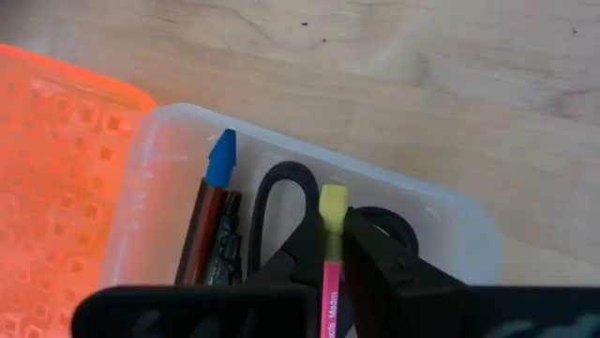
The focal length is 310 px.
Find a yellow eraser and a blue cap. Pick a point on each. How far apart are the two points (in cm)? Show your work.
Yellow eraser: at (332, 229), depth: about 9.8 cm
Blue cap: at (222, 161), depth: about 13.5 cm
Offset in the image plane: about 5.1 cm
Depth offset = 13.5 - 9.8 = 3.7 cm
Distance = sqrt(offset in the image plane^2 + depth offset^2) = sqrt(5.1^2 + 3.7^2) = 6.3 cm
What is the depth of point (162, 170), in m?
0.158
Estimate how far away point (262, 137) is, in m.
0.141
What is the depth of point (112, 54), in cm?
17.2
